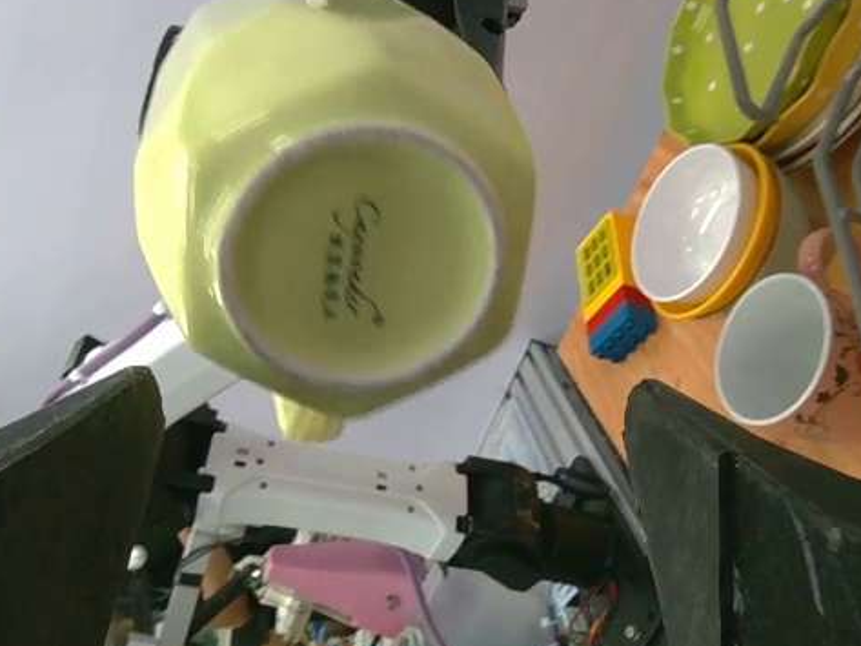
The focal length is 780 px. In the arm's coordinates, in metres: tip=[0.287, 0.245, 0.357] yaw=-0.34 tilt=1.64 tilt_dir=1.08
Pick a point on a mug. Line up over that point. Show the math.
Mug: at (790, 359)
Spot straight below the gripper: right of the picture
Offset right in the picture ≈ -0.086 m
Offset up in the picture ≈ 0.187 m
Picture right, in the arm's axes = (cos(yaw), sin(yaw)) = (cos(-0.34), sin(-0.34)) = (0.943, -0.333)
Picture up, in the arm's axes = (-sin(yaw), cos(yaw)) = (0.333, 0.943)
Move = offset right · picture right + offset up · picture up = -0.086 · (0.943, -0.333) + 0.187 · (0.333, 0.943) = (-0.019, 0.205) m
Target = tip + move = (0.287, 0.245) + (-0.019, 0.205) = (0.268, 0.450) m
Length of the move = √((-0.019)² + 0.205²) = 0.206 m
Lined up before the move (within 0.02 m)? 0.206 ≥ 0.02, so no
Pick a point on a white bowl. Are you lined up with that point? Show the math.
White bowl: at (694, 221)
Spot straight below the gripper: right of the picture
Offset right in the picture ≈ -0.102 m
Offset up in the picture ≈ 0.329 m
Picture right, in the arm's axes = (cos(yaw), sin(yaw)) = (cos(-0.34), sin(-0.34)) = (0.943, -0.333)
Picture up, in the arm's axes = (-sin(yaw), cos(yaw)) = (0.333, 0.943)
Move = offset right · picture right + offset up · picture up = -0.102 · (0.943, -0.333) + 0.329 · (0.333, 0.943) = (0.013, 0.344) m
Target = tip + move = (0.287, 0.245) + (0.013, 0.344) = (0.300, 0.589) m
Length of the move = √(0.013² + 0.344²) = 0.344 m
Lined up (within 0.02 m)? 0.344 ≥ 0.02, so no
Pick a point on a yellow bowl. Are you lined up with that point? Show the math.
Yellow bowl: at (765, 230)
Spot straight below the gripper: right of the picture
Offset right in the picture ≈ -0.067 m
Offset up in the picture ≈ 0.284 m
Picture right, in the arm's axes = (cos(yaw), sin(yaw)) = (cos(-0.34), sin(-0.34)) = (0.943, -0.333)
Picture up, in the arm's axes = (-sin(yaw), cos(yaw)) = (0.333, 0.943)
Move = offset right · picture right + offset up · picture up = -0.067 · (0.943, -0.333) + 0.284 · (0.333, 0.943) = (0.031, 0.290) m
Target = tip + move = (0.287, 0.245) + (0.031, 0.290) = (0.318, 0.535) m
Length of the move = √(0.031² + 0.290²) = 0.292 m
Lined up (within 0.02 m)? 0.292 ≥ 0.02, so no
